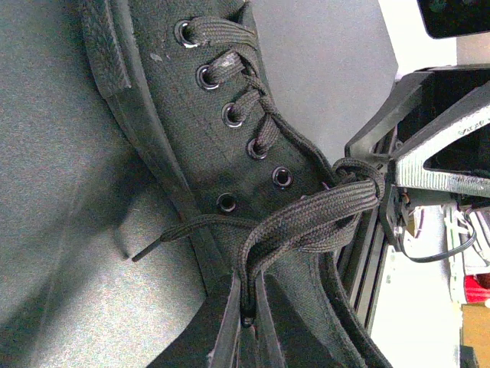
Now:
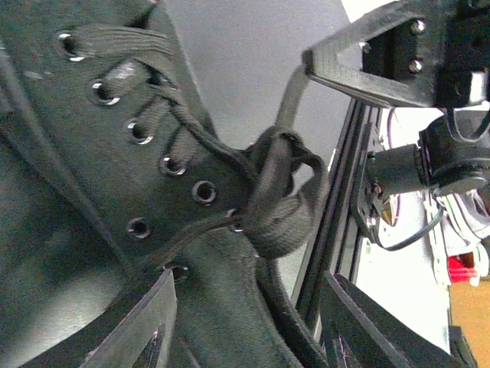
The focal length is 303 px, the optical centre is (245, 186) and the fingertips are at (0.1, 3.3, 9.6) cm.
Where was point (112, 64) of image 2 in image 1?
[218, 53]
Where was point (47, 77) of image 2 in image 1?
[166, 60]
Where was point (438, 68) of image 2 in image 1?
out of view
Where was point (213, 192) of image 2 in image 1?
[290, 177]
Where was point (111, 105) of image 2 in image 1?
[214, 89]
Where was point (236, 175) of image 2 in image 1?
[310, 164]
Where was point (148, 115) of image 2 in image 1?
[242, 101]
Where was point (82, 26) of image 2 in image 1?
[198, 17]
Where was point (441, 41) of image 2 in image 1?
out of view
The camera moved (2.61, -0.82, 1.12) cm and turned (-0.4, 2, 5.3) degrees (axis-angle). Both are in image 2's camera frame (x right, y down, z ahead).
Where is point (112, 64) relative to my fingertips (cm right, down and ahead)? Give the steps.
Same point in image 1: (218, 53)
Lens distortion: small
Corrected for the turn = (218, 53) rotated by (0.4, -2, -5.3) degrees = (195, 53)
Parallax in x = 195 - 112 = 83 px
Pixels from centre = 195 - 245 = -50 px
Depth = (focal length * move right - pixels from centre * move ahead) / parallax = (303 * 2.61 - (-50) * 1.12) / 83 = (790.83 - (-56)) / 83 = 846.83 / 83 = 10.2 cm
Right of the camera = (x - centre x) * depth / focal length = (112 - 245) * 10.2 / 303 = -4.5 cm
Down from the camera = (y - centre y) * depth / focal length = (64 - 186) * 10.2 / 303 = -4.1 cm
Offset = (right, down, depth) - fingertips = (-4.5, -4.1, 10.2) - (0.1, 3.3, 9.6) = (-4.6, -7.4, 0.6) cm
Between the fingers? no
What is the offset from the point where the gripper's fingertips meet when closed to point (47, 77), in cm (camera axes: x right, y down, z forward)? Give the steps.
Same point in image 1: (166, 60)
Lens distortion: small
Corrected for the turn = (166, 60) rotated by (0.4, -2, -5.3) degrees = (143, 65)
Parallax in x = 143 - 47 = 96 px
Pixels from centre = 143 - 245 = -102 px
Depth = (focal length * move right - pixels from centre * move ahead) / parallax = (303 * 2.61 - (-102) * 1.12) / 96 = (790.83 - (-114.24)) / 96 = 905.07 / 96 = 9.4 cm
Right of the camera = (x - centre x) * depth / focal length = (47 - 245) * 9.4 / 303 = -6.1 cm
Down from the camera = (y - centre y) * depth / focal length = (77 - 186) * 9.4 / 303 = -3.4 cm
Offset = (right, down, depth) - fingertips = (-6.1, -3.4, 9.4) - (0.1, 3.3, 9.6) = (-6.2, -6.7, -0.2) cm
Between the fingers? no
